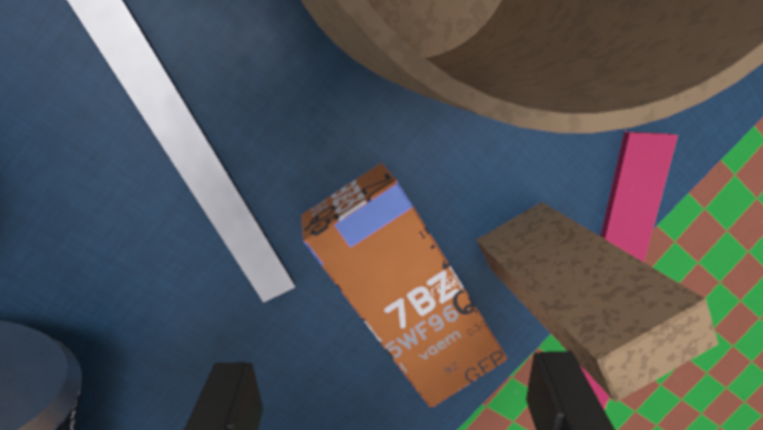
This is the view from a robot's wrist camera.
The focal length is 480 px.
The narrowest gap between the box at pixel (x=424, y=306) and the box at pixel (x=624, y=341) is 0.6 inches.
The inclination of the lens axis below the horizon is 69°.
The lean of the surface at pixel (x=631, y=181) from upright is 90°.
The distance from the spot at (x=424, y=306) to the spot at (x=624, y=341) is 2.6 inches.
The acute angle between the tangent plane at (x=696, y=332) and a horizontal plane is 0°.
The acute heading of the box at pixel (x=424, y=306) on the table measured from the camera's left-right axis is 58°.
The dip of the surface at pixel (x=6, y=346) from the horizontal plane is 90°.
